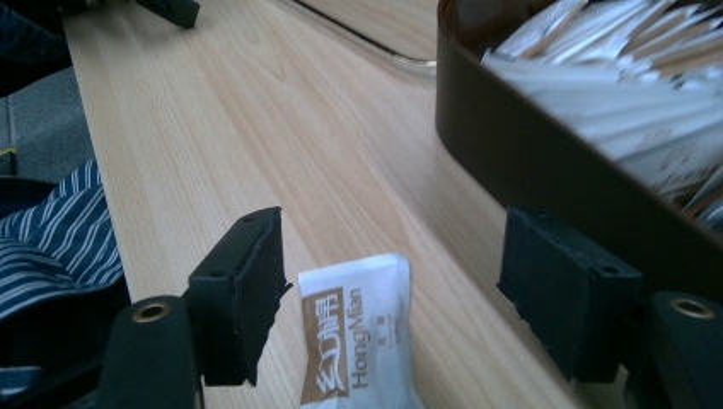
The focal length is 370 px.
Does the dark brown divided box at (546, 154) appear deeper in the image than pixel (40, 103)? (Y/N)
N
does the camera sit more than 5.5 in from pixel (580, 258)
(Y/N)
N
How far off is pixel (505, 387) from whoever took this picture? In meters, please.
Its depth is about 0.134 m.
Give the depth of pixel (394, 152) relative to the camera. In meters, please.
Pixel (394, 152) sits about 0.196 m away.
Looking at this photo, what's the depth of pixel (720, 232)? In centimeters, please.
It's 10.7 cm away.
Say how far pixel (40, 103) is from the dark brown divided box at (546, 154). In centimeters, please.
Somewhere around 173.7 cm.
